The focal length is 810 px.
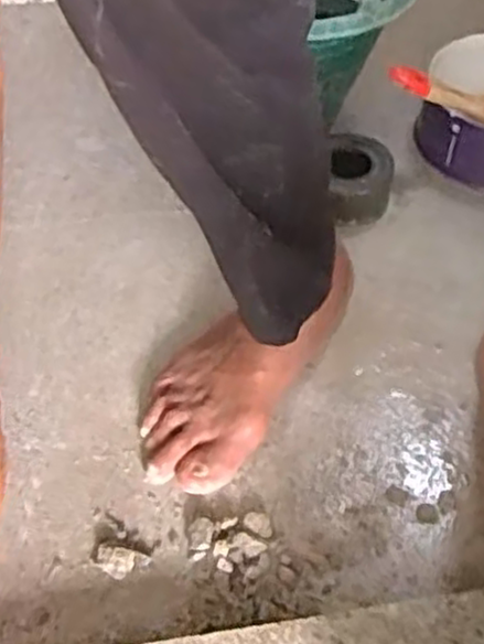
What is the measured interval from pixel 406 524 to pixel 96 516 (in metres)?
0.22

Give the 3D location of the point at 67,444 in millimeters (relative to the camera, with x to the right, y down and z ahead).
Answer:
(-130, 92, 604)

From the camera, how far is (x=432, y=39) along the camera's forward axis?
1.00 meters

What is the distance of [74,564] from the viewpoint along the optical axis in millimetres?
544

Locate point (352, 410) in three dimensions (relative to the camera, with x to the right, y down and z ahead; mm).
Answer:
(85, 69, 628)

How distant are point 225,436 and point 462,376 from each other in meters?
0.20

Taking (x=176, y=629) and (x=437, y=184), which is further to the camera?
(x=437, y=184)

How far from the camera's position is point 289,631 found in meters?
0.49

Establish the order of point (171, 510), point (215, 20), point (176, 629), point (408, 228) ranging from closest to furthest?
1. point (215, 20)
2. point (176, 629)
3. point (171, 510)
4. point (408, 228)

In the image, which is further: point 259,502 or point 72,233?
point 72,233

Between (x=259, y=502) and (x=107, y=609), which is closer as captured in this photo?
(x=107, y=609)

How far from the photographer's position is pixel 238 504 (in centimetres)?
57.8

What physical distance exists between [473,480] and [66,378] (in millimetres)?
322

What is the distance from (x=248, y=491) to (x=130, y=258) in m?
0.26

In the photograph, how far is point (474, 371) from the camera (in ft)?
2.14

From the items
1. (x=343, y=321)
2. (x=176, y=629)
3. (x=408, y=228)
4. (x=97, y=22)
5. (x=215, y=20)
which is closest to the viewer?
(x=97, y=22)

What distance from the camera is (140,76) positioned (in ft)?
1.14

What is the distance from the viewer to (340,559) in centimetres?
54.9

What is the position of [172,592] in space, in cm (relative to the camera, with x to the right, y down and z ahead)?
(-4.6, 17.8, 53.2)

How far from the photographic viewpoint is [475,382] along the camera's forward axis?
646mm

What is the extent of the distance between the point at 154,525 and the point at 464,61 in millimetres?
549

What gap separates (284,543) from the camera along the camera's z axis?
554 mm

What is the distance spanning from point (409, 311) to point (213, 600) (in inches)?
12.10
